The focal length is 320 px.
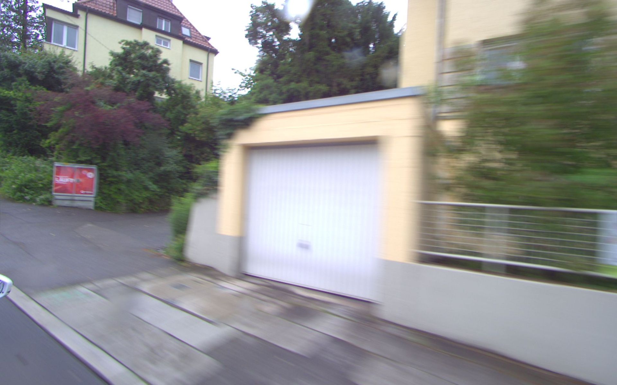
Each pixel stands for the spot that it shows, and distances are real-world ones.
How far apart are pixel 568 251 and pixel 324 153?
2986mm

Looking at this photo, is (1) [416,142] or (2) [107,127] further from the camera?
(2) [107,127]

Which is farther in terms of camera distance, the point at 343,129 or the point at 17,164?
the point at 17,164

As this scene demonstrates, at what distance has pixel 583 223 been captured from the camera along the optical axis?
3643mm

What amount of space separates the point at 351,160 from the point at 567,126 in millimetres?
2329

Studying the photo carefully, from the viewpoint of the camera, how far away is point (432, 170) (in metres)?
4.87

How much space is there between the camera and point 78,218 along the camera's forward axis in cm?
869

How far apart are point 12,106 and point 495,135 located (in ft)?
52.6

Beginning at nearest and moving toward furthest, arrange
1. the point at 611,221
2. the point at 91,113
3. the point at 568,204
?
the point at 611,221, the point at 568,204, the point at 91,113

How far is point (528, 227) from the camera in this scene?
3.95 metres

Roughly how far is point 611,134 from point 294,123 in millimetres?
3511

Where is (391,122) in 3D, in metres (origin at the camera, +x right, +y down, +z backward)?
(0.98, -0.91, -3.81)

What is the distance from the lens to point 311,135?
14.4 feet

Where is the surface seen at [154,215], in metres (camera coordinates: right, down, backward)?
(-5.54, 0.50, -11.32)

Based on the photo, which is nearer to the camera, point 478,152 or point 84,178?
point 478,152

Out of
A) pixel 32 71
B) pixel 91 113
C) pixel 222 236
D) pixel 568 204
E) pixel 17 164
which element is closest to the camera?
pixel 568 204

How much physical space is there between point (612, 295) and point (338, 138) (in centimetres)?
312

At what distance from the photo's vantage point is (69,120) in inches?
405

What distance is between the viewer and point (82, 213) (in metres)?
9.58

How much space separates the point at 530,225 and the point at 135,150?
44.8 ft

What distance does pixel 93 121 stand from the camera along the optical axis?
940 centimetres

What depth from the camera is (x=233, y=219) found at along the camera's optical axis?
200 inches

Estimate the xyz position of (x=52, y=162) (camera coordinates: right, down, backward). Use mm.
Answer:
(-9088, -1303, -11176)
